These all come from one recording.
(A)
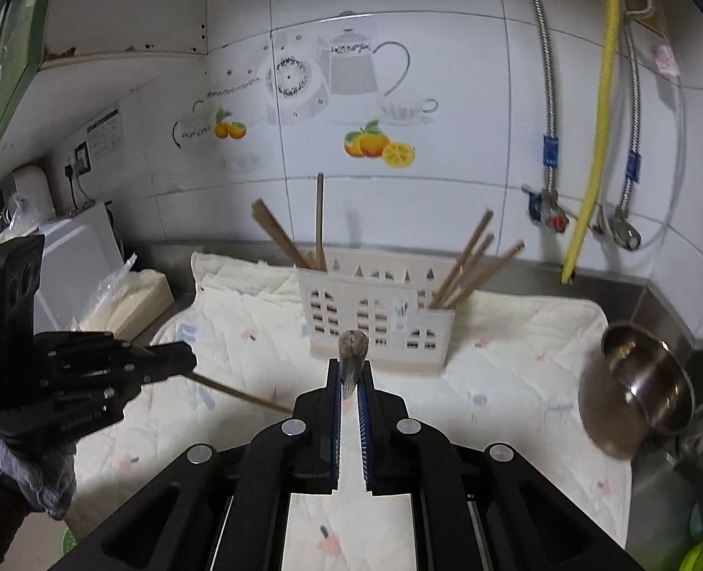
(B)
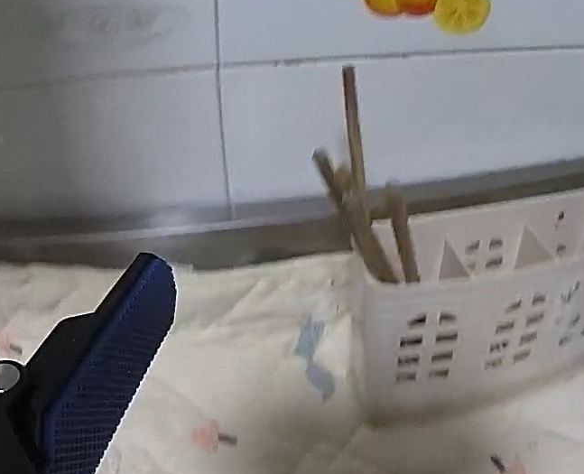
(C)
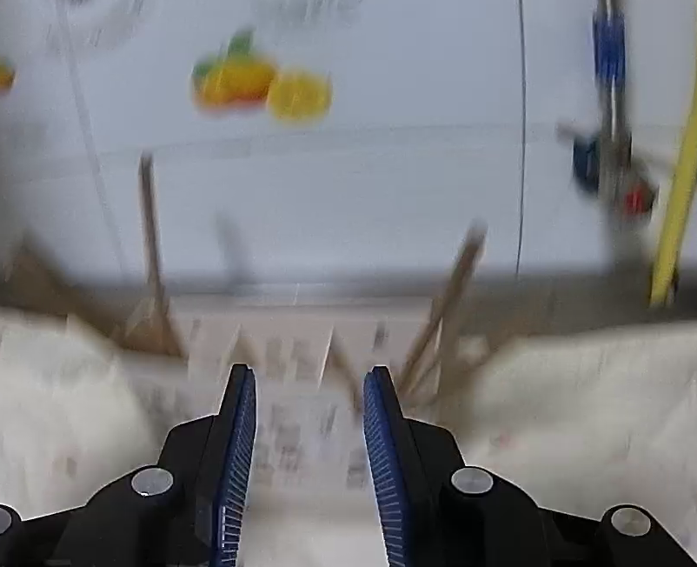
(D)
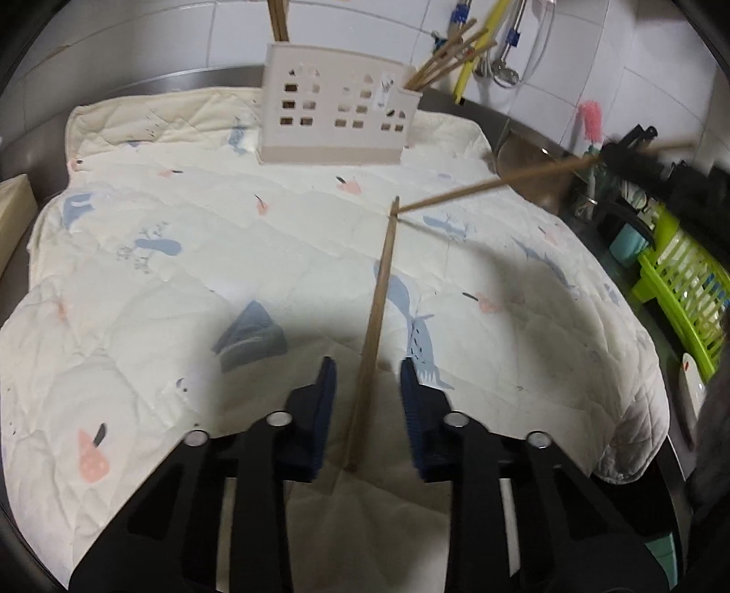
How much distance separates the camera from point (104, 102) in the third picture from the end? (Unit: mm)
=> Around 362 millimeters
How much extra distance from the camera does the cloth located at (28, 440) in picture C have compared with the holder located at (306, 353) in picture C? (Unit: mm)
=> Around 66 millimeters
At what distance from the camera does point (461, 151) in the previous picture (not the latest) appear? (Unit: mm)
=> Around 362 millimeters
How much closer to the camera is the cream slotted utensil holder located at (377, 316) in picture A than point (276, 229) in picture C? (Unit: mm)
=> 60 millimeters
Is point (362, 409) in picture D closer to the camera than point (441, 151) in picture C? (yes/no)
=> Yes
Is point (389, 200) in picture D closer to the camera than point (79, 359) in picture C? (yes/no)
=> Yes
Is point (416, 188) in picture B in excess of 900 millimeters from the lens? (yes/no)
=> No
